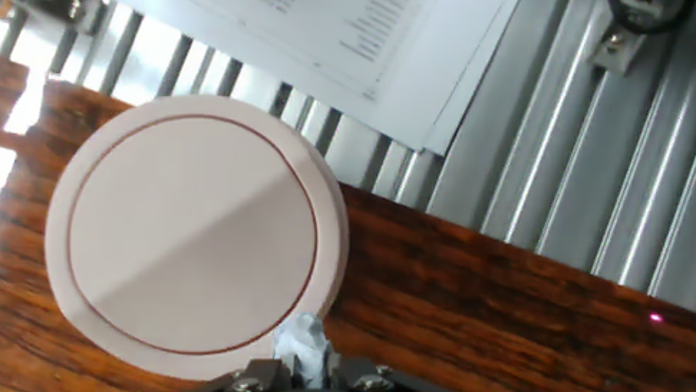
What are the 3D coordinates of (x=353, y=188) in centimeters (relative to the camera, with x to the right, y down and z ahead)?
(0.4, -0.5, 44.6)

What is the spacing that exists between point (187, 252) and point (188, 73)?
0.206 meters

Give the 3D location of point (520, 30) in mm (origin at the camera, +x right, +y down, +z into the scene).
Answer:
(119, -115, 455)

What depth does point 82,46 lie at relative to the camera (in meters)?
0.454

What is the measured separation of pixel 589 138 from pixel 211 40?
0.270 meters

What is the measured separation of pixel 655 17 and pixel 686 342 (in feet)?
0.695

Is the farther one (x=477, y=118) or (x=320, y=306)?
(x=477, y=118)

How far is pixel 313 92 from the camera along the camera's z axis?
45.0 centimetres

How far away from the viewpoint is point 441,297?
44.1 cm

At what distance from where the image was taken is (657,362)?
0.437 m

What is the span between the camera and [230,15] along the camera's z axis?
45.4 cm

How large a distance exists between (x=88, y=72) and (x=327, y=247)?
259 mm

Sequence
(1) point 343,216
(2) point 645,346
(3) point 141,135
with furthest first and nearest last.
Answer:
1. (2) point 645,346
2. (1) point 343,216
3. (3) point 141,135

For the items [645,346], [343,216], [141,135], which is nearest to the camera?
[141,135]

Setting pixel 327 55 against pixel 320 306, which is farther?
pixel 327 55

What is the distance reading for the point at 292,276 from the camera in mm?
296

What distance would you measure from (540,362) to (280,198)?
243 mm

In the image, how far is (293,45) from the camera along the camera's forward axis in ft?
1.484

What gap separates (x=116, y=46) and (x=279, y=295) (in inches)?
10.05

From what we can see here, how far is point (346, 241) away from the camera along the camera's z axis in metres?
0.310

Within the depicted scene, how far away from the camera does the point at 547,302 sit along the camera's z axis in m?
0.440

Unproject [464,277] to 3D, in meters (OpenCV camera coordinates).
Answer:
(0.078, 0.055, 0.442)

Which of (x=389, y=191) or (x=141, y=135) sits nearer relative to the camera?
(x=141, y=135)
